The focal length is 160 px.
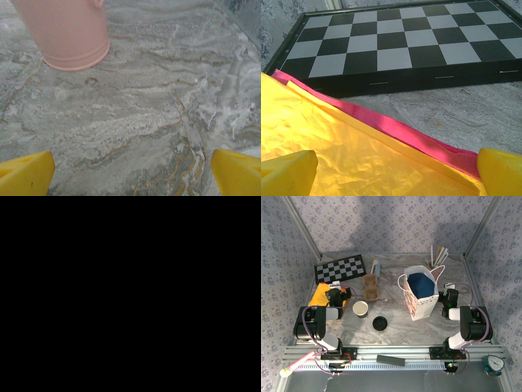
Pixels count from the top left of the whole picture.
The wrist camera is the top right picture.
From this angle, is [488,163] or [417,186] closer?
[488,163]

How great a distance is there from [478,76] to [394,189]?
6.33 inches

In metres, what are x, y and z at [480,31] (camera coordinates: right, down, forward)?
(0.122, -0.094, 0.222)

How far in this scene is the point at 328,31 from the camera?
0.816 ft

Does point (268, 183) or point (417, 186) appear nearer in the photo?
point (268, 183)

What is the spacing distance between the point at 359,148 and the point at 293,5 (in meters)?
0.332

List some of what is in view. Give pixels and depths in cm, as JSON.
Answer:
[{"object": "yellow cloth", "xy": [342, 139], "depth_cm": 15.1}]

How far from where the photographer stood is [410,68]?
18.3 centimetres

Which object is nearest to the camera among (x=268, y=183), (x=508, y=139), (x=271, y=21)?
(x=268, y=183)

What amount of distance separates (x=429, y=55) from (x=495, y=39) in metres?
0.094

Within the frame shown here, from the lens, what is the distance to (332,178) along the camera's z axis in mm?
133

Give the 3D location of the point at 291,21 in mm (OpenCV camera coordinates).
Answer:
(-203, -151, 314)

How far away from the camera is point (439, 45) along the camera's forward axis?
0.205m

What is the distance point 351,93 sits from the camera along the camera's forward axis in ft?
0.674

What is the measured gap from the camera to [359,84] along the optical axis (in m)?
0.193

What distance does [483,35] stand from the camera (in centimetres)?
21.3

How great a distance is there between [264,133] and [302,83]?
2.39 inches

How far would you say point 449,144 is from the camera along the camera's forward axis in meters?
0.165
